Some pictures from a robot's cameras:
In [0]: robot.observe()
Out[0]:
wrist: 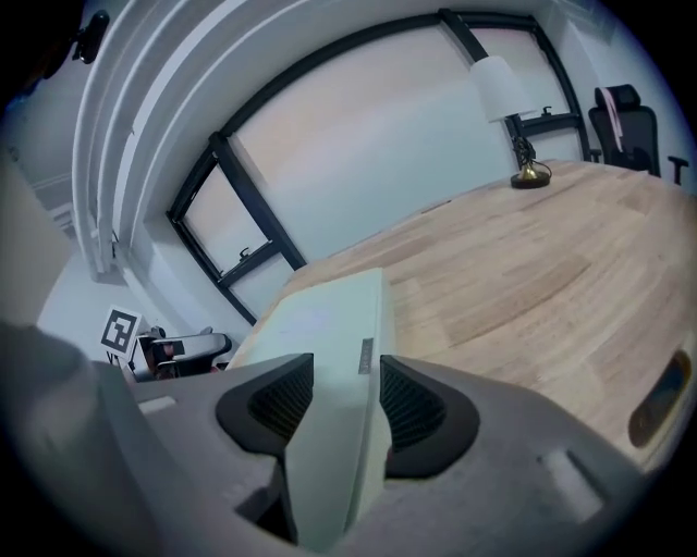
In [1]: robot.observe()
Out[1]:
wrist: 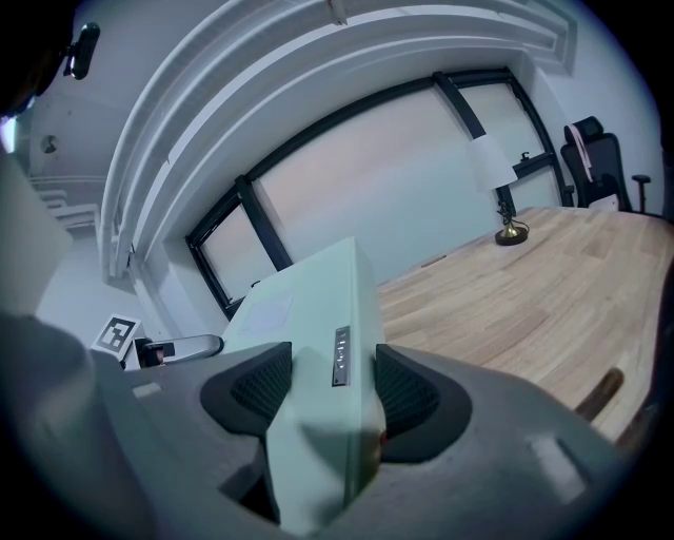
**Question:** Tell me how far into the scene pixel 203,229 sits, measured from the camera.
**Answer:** 119.5 cm

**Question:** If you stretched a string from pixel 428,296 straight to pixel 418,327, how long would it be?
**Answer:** 12.8 cm

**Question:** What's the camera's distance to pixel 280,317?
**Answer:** 13.4 cm

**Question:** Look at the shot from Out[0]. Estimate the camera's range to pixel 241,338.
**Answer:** 139.9 cm

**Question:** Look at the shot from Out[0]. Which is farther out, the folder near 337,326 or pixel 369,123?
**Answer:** pixel 369,123

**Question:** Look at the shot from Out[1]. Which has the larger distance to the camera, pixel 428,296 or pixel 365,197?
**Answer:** pixel 365,197

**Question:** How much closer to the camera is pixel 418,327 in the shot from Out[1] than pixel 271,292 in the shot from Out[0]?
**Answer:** 99.0 cm

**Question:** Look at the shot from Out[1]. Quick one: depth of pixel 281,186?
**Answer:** 104.0 cm

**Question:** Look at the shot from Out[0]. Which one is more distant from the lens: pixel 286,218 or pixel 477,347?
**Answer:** pixel 286,218

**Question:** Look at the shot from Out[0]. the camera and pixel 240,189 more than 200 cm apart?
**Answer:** nope

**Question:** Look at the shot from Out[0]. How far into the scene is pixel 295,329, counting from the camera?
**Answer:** 18.7 cm

